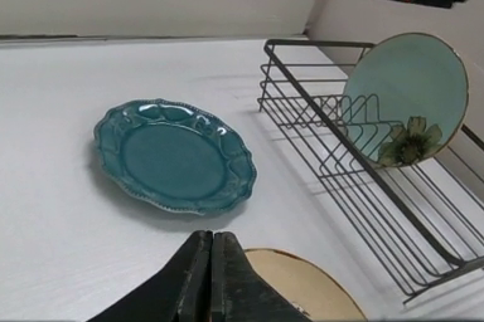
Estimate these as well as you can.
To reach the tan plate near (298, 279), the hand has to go right.
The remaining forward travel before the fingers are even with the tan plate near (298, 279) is 17 centimetres.
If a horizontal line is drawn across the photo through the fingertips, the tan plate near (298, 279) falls below it.
